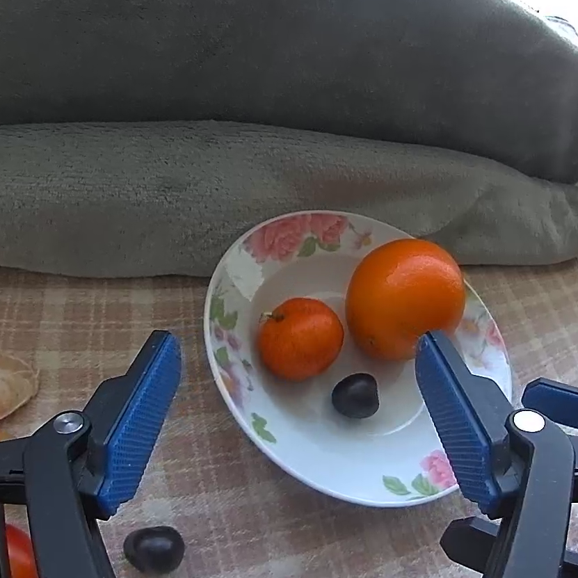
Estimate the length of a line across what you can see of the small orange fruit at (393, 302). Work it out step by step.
Actual size ≈ 6.7 cm
Edges: (350, 332), (455, 262)
Apparent size = √((455 - 350)² + (332 - 262)²) = 126 px
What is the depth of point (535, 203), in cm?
33.7
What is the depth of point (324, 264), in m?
0.26
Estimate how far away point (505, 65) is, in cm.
26.3
